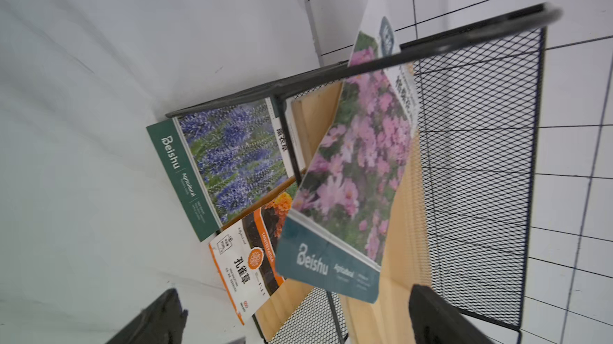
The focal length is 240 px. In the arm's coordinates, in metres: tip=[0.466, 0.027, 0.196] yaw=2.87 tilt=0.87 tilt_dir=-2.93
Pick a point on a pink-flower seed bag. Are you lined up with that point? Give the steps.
Pink-flower seed bag: pixel (355, 178)
Going straight down, the gripper lands at: (147, 206)
Offset right in the image ≈ 0.061 m
Offset up in the image ≈ 0.037 m
Image right, in the arm's axes = (cos(yaw), sin(yaw)) = (cos(2.87), sin(2.87)) = (-0.963, 0.268)
Image up, in the arm's axes = (-sin(yaw), cos(yaw)) = (-0.268, -0.963)
Move = offset right · image right + offset up · image up = 0.061 · (-0.963, 0.268) + 0.037 · (-0.268, -0.963) = (-0.069, -0.019) m
Goal = tip + move = (0.466, 0.027) + (-0.069, -0.019) = (0.397, 0.008) m
Distance to move = √((-0.069)² + (-0.019)²) = 0.072 m
Lined up (within 0.02 m)? 0.072 ≥ 0.02, so no
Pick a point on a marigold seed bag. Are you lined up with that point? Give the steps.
Marigold seed bag: pixel (252, 261)
Going straight down, the gripper lands at: (147, 206)
Offset right in the image ≈ 0.108 m
Offset up in the image ≈ -0.085 m
Image right, in the arm's axes = (cos(yaw), sin(yaw)) = (cos(2.87), sin(2.87)) = (-0.963, 0.268)
Image up, in the arm's axes = (-sin(yaw), cos(yaw)) = (-0.268, -0.963)
Move = offset right · image right + offset up · image up = 0.108 · (-0.963, 0.268) + (-0.085) · (-0.268, -0.963) = (-0.081, 0.111) m
Goal = tip + move = (0.466, 0.027) + (-0.081, 0.111) = (0.385, 0.138) m
Distance to move = √((-0.081)² + 0.111²) = 0.137 m
Lined up (within 0.02 m)? 0.137 ≥ 0.02, so no
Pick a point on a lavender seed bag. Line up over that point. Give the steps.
Lavender seed bag: pixel (231, 159)
Going straight down, the gripper lands at: (147, 206)
Offset right in the image ≈ 0.087 m
Offset up in the image ≈ 0.035 m
Image right, in the arm's axes = (cos(yaw), sin(yaw)) = (cos(2.87), sin(2.87)) = (-0.963, 0.268)
Image up, in the arm's axes = (-sin(yaw), cos(yaw)) = (-0.268, -0.963)
Move = offset right · image right + offset up · image up = 0.087 · (-0.963, 0.268) + 0.035 · (-0.268, -0.963) = (-0.093, -0.010) m
Goal = tip + move = (0.466, 0.027) + (-0.093, -0.010) = (0.373, 0.017) m
Distance to move = √((-0.093)² + (-0.010)²) = 0.094 m
Lined up to begin with (within 0.02 m)? 0.094 ≥ 0.02, so no
